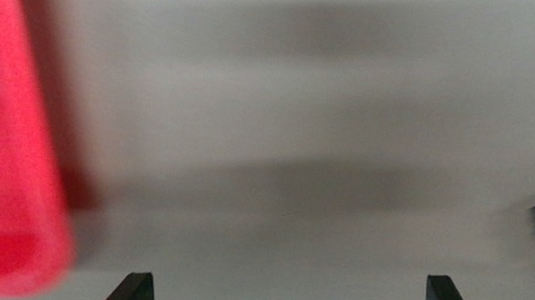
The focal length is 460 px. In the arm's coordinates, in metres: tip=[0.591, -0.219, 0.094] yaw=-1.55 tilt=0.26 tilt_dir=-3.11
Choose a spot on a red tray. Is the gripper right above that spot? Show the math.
Red tray: at (2, 241)
Where the gripper would land: (301, 159)
Gap right in the image ~ -0.172 m
Gap up in the image ~ -0.043 m
Image right, in the arm's axes = (cos(yaw), sin(yaw)) = (cos(-1.55), sin(-1.55)) = (0.021, -1.000)
Image up, in the arm's axes = (-sin(yaw), cos(yaw)) = (1.000, 0.021)
Move = gap right * image right + gap up * image up = -0.172 * (0.021, -1.000) + (-0.043) * (1.000, 0.021) = (-0.047, 0.171) m
Target = tip + move = (0.591, -0.219) + (-0.047, 0.171) = (0.544, -0.048) m
Length of the move = sqrt((-0.047)**2 + 0.171**2) = 0.177 m
Lined up (within 0.02 m)? 0.177 >= 0.02, so no
